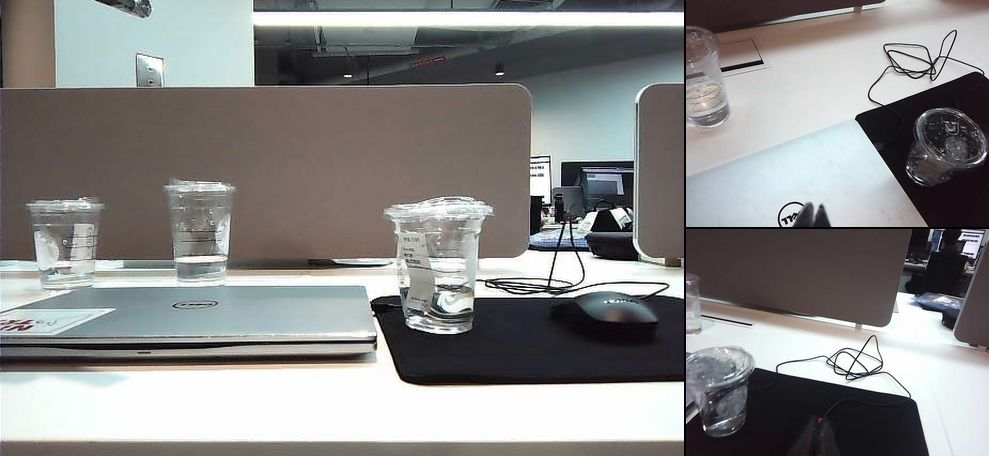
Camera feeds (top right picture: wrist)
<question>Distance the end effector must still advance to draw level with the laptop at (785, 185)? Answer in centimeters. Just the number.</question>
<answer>19.8</answer>
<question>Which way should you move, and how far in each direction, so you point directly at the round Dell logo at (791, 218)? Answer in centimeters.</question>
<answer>left: 5.6 / down: 20.1</answer>
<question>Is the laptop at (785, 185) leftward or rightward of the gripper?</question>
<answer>left</answer>
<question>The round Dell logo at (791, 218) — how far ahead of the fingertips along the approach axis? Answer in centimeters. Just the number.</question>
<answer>15.6</answer>
